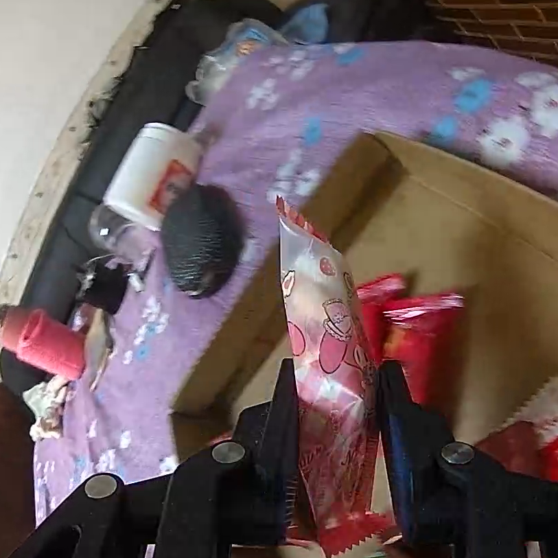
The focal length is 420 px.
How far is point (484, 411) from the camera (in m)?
0.14
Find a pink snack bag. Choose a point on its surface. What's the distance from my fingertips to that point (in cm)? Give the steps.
Where the fingertips would meet: pixel (338, 377), depth: about 12.9 cm
Pink snack bag: pixel (325, 338), depth: about 10.3 cm
Ahead = object depth - fingertip depth = 10.3 - 12.9 = -2.6 cm
Right of the fingertips: about -0.3 cm
Down from the fingertips: about -1.8 cm
Distance = sqrt(ahead^2 + right^2 + down^2) = sqrt((-2.6)^2 + (-0.3)^2 + (-1.8)^2) = 3.2 cm
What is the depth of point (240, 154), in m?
0.40
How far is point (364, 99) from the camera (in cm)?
27.1
